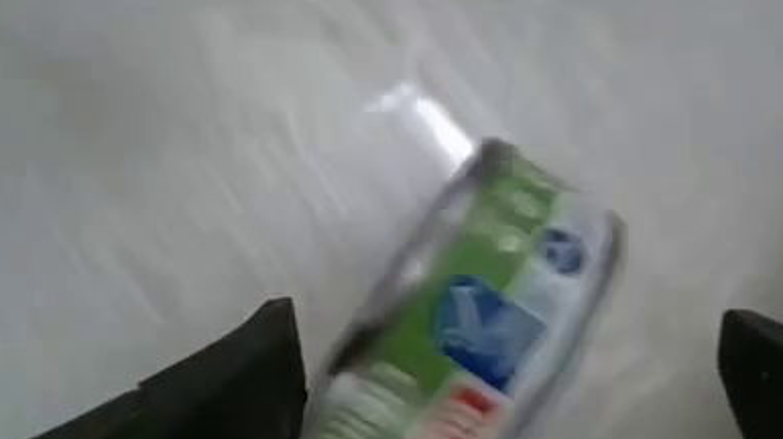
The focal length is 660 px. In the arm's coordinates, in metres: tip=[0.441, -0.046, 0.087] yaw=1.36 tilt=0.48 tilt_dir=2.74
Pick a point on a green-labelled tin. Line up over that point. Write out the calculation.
Green-labelled tin: at (462, 340)
Spot straight below the gripper: (521, 332)
Offset right in the picture ≈ -0.010 m
Offset up in the picture ≈ -0.001 m
Picture right, in the arm's axes = (cos(yaw), sin(yaw)) = (cos(1.36), sin(1.36)) = (0.209, 0.978)
Picture up, in the arm's axes = (-sin(yaw), cos(yaw)) = (-0.978, 0.209)
Move = offset right × picture right + offset up × picture up = -0.010 × (0.209, 0.978) + (-0.001) × (-0.978, 0.209) = (-0.001, -0.010) m
Target = tip + move = (0.441, -0.046) + (-0.001, -0.010) = (0.440, -0.056) m
Length of the move = √((-0.001)² + (-0.010)²) = 0.010 m
Lined up before moving (within 0.02 m)? 0.010 < 0.02, so yes
